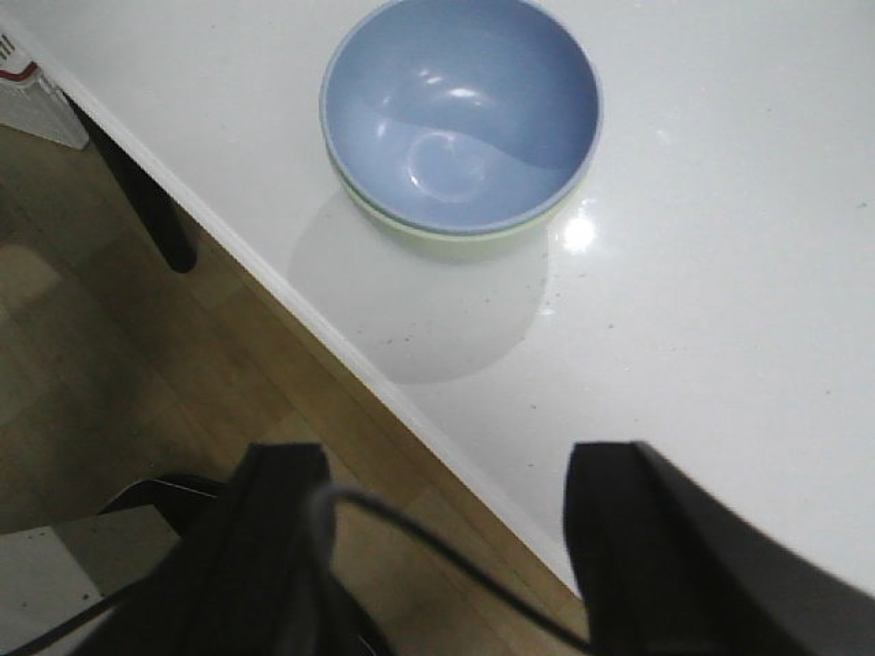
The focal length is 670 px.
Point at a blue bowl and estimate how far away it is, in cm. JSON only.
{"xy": [460, 103], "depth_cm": 37.7}
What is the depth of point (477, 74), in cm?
37.1
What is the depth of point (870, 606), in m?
0.068
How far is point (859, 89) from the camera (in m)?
0.418
